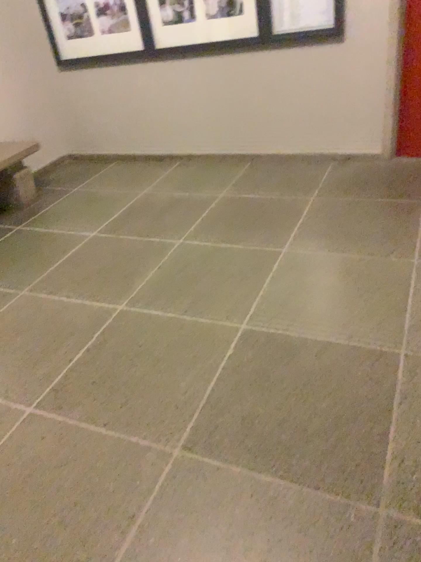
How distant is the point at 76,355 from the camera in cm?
213

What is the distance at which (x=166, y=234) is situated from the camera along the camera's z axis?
3.01m

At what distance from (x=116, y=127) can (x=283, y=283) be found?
104 inches

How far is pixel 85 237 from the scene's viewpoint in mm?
3172

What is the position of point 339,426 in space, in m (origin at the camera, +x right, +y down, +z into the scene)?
(0.45, 0.52, 1.62)

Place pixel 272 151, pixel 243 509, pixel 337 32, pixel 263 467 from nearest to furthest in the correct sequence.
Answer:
1. pixel 243 509
2. pixel 263 467
3. pixel 337 32
4. pixel 272 151

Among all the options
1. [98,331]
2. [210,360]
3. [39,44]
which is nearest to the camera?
[210,360]

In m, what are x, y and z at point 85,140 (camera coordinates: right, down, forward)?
(-1.19, -1.28, 4.44)

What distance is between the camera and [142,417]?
1.77 m

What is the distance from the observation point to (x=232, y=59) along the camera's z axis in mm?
3514

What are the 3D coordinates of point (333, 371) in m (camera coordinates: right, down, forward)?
(0.49, 0.38, 1.83)

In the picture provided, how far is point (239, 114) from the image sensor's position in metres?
3.74

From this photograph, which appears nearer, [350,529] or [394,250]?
[350,529]

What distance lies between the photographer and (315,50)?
3.26 m

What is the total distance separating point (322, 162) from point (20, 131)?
269 centimetres

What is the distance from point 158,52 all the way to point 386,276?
264cm

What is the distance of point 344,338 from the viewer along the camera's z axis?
6.49ft

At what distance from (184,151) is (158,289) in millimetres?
2001

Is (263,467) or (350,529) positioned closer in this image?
(350,529)

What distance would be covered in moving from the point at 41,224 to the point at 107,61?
1.55 meters

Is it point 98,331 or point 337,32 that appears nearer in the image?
point 98,331

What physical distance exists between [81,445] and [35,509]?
0.83 feet

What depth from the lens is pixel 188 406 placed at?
1786mm
